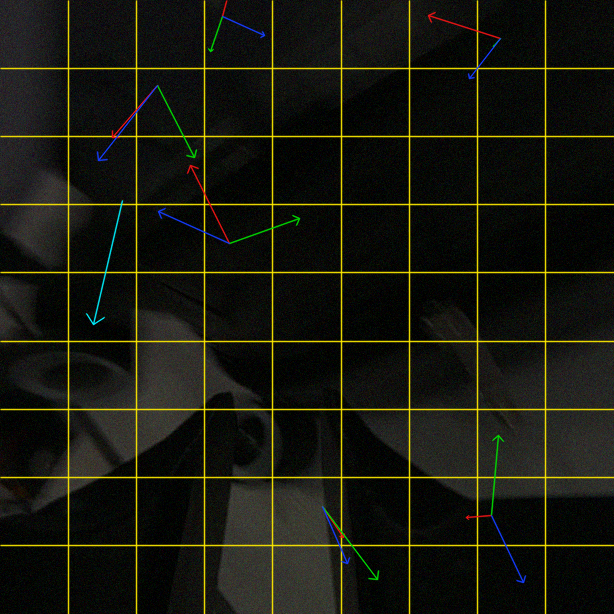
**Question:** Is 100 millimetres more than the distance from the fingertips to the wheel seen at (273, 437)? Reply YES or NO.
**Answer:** NO

